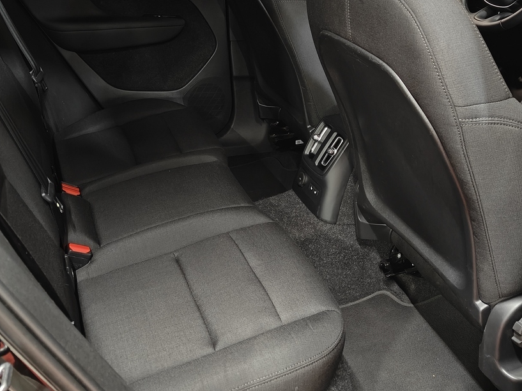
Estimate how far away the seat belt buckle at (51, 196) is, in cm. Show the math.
Edges: (48, 177), (62, 213)
True size ≈ 7.5 cm
Size in pixels = √((62 - 48)² + (213 - 177)²) = 39 px
Focal length ≈ 640 px
Distance = focal length · true size / size in pixels = 640 · 7.5 / 39 = 123.1 cm
